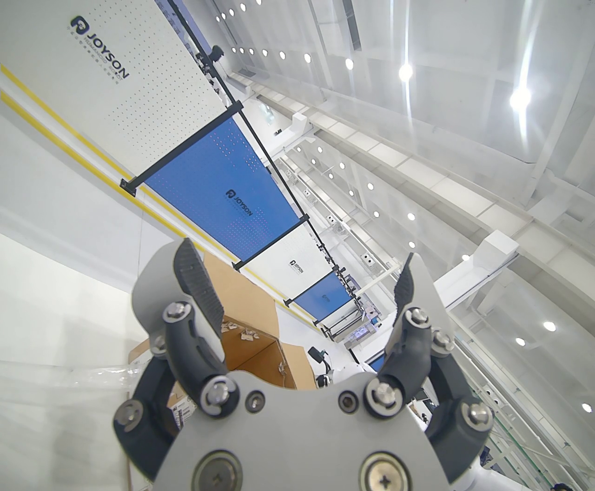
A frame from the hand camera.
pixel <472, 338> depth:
8.17 m
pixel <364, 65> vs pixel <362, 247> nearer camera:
Pixel <364, 65>
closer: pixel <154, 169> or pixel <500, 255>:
Pixel <154, 169>
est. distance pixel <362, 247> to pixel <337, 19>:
8.91 m
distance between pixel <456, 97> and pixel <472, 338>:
8.40 m
